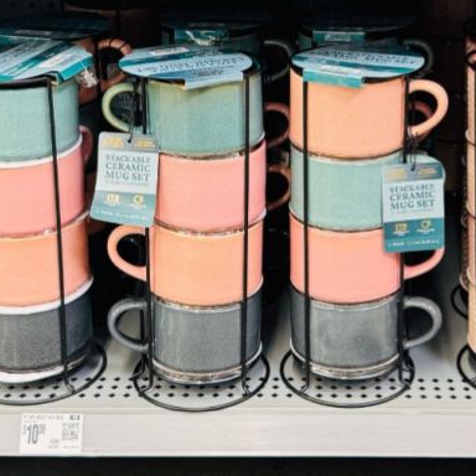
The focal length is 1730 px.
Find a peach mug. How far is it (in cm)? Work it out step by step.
Position in the image: (348, 264)
Opposite edges: (289, 255), (436, 265)
Span in pixels = sqrt((436 - 289)**2 + (265 - 255)**2) = 147 px
Physical span ~ 11.6 cm
Depth = focal length * physical span / span in pixels = 1730 * 11.6 / 147 = 136.5 cm
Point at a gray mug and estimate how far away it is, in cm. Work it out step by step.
Position in the image: (195, 339)
Opposite edges: (109, 331), (260, 345)
Span in pixels = sqrt((260 - 109)**2 + (345 - 331)**2) = 152 px
Physical span ~ 12.1 cm
Depth = focal length * physical span / span in pixels = 1730 * 12.1 / 152 = 137.7 cm
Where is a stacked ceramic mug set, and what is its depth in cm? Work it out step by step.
Position in the image: (26, 203)
Opposite edges: (16, 40), (34, 379)
Span in pixels = sqrt((34 - 16)**2 + (379 - 40)**2) = 339 px
Physical span ~ 26.6 cm
Depth = focal length * physical span / span in pixels = 1730 * 26.6 / 339 = 135.7 cm
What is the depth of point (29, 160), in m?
1.329
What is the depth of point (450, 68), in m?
1.522
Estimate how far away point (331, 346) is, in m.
1.375
